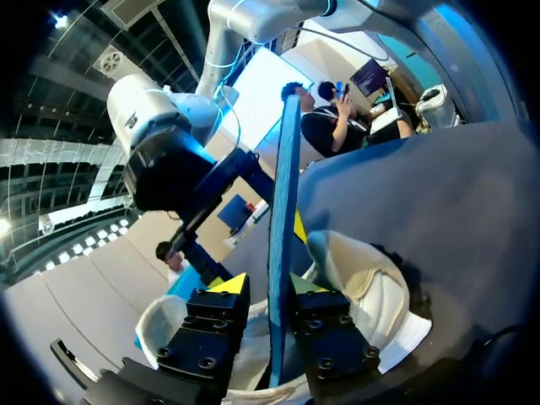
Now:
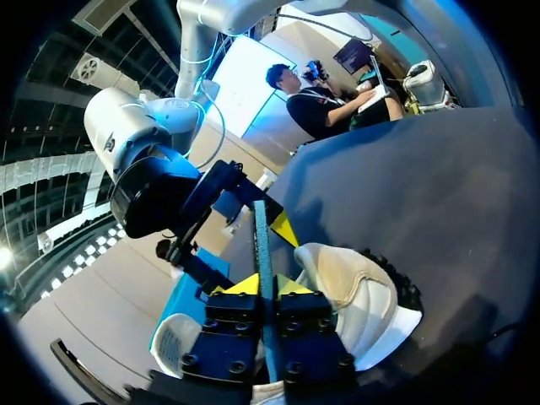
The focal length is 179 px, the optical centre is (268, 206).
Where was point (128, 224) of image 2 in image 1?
[138, 193]
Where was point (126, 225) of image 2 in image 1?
[135, 195]
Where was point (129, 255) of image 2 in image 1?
[129, 252]
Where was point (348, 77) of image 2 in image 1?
[363, 99]
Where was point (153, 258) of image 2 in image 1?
[152, 259]
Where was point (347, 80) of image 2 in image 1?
[362, 102]
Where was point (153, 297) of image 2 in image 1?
[147, 297]
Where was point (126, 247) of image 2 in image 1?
[127, 245]
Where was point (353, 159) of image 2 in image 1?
[364, 173]
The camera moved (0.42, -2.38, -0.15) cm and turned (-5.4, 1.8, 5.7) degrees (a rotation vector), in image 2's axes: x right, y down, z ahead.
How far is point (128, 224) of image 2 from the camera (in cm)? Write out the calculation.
Same point in image 1: (138, 193)
Lens distortion: too large to triangulate
Depth ~ 10.3 cm
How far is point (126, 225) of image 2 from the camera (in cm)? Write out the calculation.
Same point in image 1: (135, 195)
Lens distortion: too large to triangulate
Depth ~ 10.1 cm
